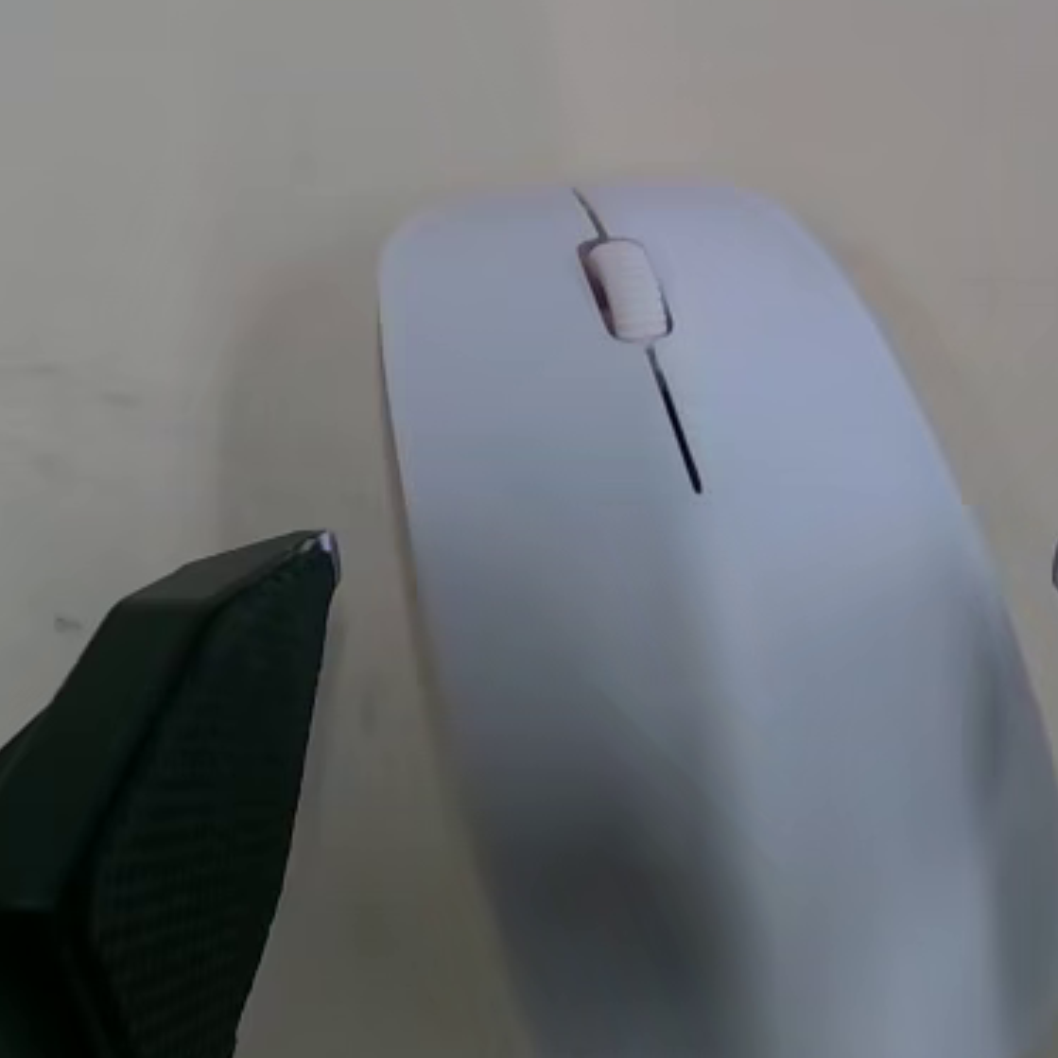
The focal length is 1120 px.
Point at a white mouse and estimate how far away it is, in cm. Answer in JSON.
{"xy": [747, 741], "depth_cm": 9.6}
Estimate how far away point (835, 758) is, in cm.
9.7
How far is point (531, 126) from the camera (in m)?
0.19
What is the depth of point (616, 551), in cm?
10.6
